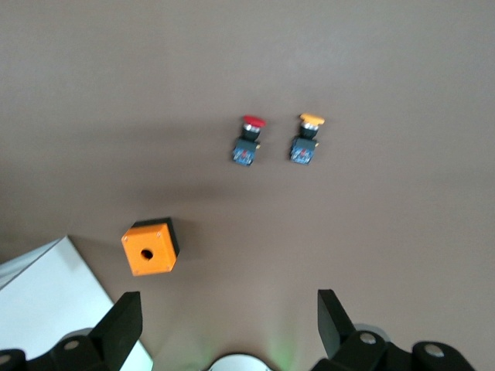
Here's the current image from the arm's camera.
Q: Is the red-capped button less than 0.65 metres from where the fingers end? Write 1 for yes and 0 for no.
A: 1
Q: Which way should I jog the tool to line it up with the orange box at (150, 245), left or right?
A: left
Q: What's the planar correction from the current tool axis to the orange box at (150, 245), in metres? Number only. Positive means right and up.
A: -0.155, -0.081
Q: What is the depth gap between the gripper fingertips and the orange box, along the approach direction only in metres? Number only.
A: 0.342
